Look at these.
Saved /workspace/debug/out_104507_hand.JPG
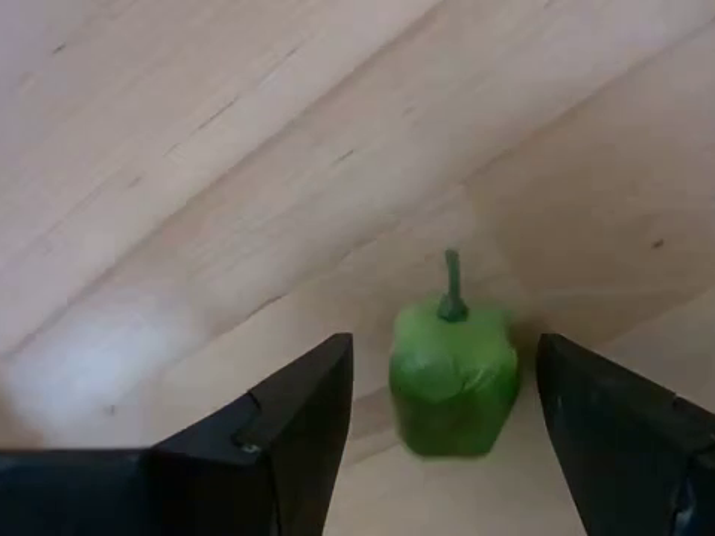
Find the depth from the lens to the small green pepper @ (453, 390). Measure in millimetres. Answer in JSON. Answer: {"value_mm": 89}
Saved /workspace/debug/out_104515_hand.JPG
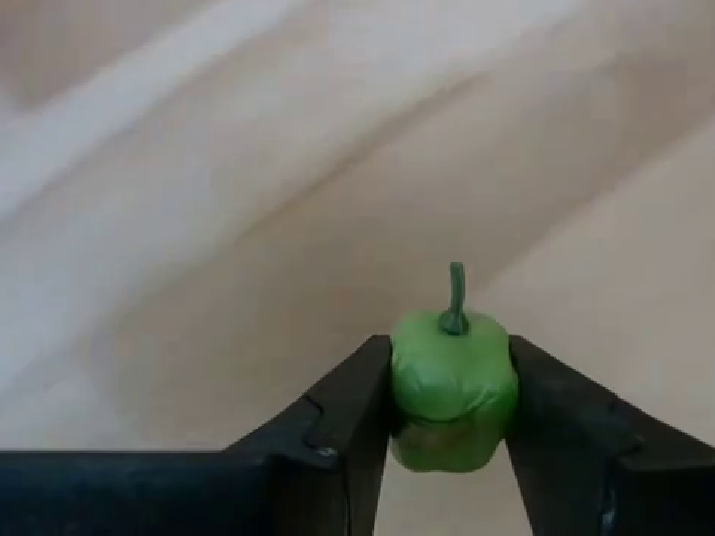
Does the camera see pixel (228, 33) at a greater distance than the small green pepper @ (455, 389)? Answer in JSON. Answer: {"value": true}
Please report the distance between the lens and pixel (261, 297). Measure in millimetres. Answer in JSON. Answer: {"value_mm": 121}
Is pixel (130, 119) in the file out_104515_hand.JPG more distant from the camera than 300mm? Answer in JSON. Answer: {"value": false}
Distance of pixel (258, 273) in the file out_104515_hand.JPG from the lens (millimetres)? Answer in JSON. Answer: {"value_mm": 120}
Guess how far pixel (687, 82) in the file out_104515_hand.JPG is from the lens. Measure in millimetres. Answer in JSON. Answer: {"value_mm": 126}
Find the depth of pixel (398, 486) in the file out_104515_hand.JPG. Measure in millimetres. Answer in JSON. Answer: {"value_mm": 134}
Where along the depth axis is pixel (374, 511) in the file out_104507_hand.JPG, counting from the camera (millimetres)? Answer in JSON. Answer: {"value_mm": 127}
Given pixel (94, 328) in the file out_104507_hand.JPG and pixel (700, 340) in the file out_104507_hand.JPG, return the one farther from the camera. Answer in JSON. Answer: {"value": "pixel (94, 328) in the file out_104507_hand.JPG"}
